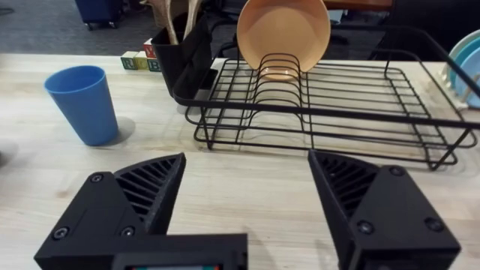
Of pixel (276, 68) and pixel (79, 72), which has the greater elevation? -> Pixel (79, 72).
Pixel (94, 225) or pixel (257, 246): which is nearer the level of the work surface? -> Pixel (257, 246).
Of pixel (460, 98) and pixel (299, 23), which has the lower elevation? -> Pixel (460, 98).
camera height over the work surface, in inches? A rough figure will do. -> Roughly 11 in.
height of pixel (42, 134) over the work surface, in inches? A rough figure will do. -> Roughly 0 in.
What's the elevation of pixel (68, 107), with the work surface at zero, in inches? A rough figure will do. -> Roughly 3 in.
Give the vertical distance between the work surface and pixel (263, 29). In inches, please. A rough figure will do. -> Roughly 4 in.
